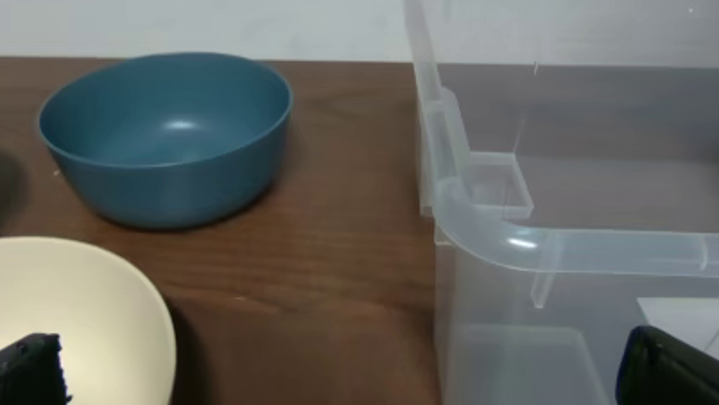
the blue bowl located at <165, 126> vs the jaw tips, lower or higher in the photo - Higher
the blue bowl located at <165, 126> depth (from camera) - 469 millimeters
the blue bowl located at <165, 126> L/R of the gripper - Left
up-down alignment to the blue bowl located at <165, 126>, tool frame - 113 millimeters down
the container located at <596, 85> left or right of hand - Right
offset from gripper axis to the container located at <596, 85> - 187 millimeters right / 63 millimeters down
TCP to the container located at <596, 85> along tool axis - 317 millimeters
